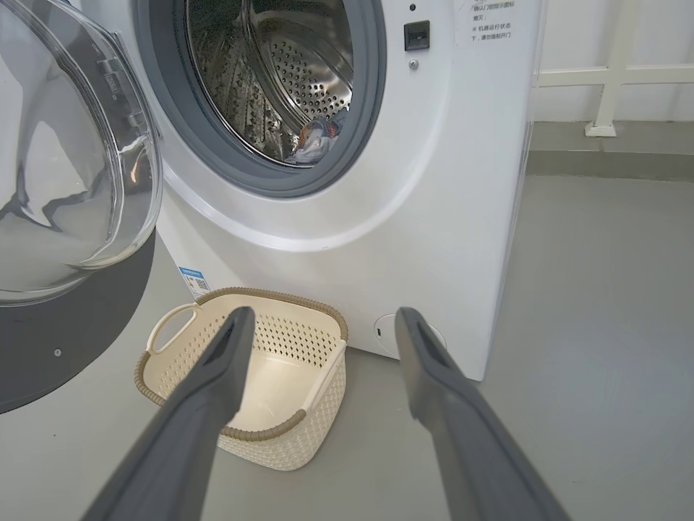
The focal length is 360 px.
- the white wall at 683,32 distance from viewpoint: 826 mm.
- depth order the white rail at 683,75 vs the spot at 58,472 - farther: The white rail at 683,75.
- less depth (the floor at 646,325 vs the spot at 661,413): The spot at 661,413.
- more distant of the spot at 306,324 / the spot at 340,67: The spot at 340,67.
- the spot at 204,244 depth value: 593 mm.
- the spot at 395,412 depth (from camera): 525 mm.
